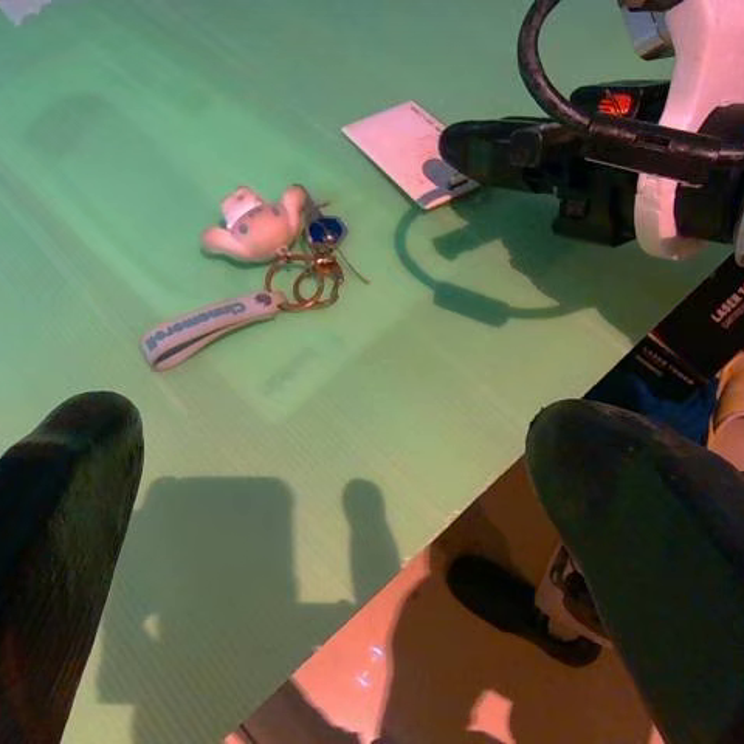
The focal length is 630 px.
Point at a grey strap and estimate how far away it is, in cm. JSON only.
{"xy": [208, 329], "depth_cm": 28.1}
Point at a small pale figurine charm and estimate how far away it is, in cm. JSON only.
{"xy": [253, 219], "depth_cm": 29.7}
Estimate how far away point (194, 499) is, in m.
0.256
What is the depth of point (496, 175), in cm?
27.1
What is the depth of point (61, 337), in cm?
29.6
